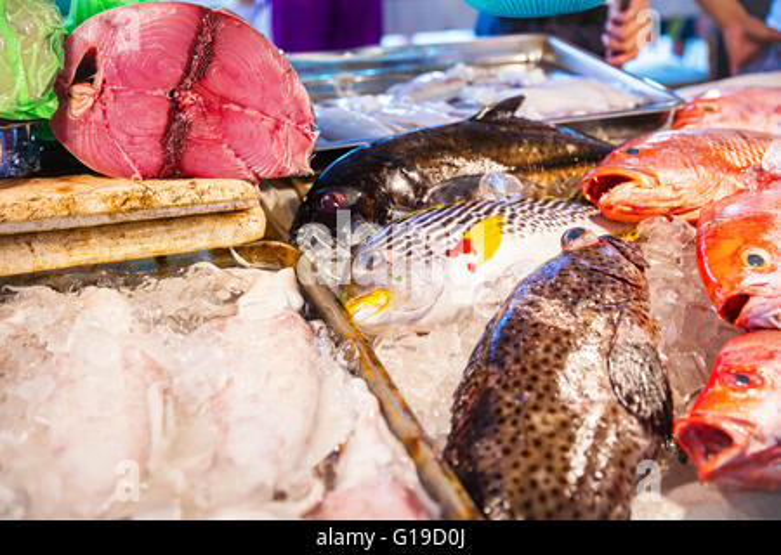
Distance (the red fish @ 674,172, the spot at 176,179) (cm)	46.0
distance from camera to the red fish @ 674,172 (cm)	89.5
the fish fin @ 639,375 camera distance (cm)	71.7
